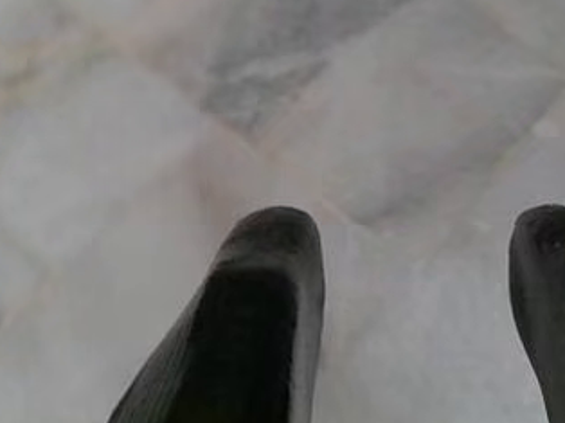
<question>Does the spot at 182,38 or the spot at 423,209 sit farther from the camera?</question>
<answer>The spot at 182,38</answer>
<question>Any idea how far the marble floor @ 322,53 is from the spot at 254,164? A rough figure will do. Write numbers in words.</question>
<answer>Fourteen centimetres</answer>
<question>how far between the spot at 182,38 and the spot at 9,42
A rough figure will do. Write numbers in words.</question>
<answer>Twenty-one centimetres</answer>
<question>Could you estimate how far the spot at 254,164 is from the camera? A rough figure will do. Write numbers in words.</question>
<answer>Seventy-four centimetres</answer>
